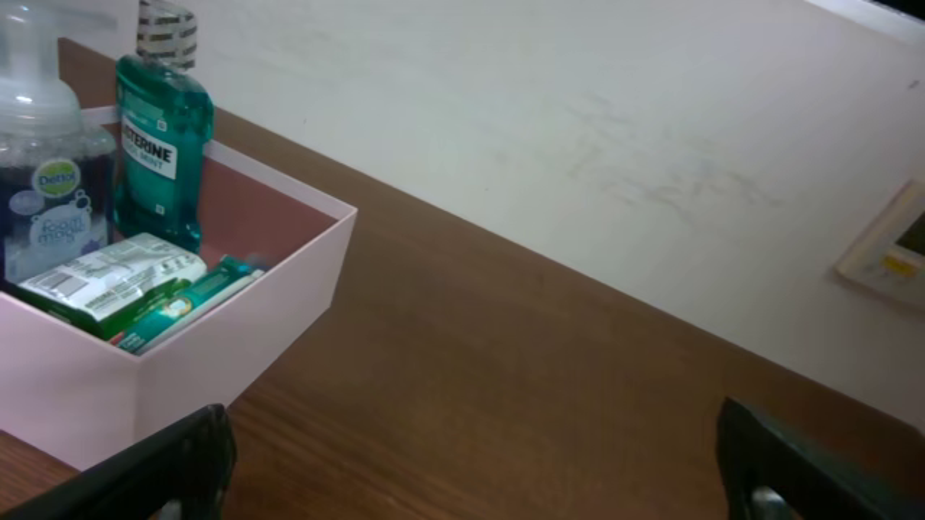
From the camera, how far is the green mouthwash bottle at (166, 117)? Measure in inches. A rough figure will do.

Approx. 12 inches.

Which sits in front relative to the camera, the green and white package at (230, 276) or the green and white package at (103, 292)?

The green and white package at (103, 292).

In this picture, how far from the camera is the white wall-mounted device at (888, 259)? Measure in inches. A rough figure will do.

Approx. 21 inches.

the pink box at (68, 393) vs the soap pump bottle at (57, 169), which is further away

The soap pump bottle.

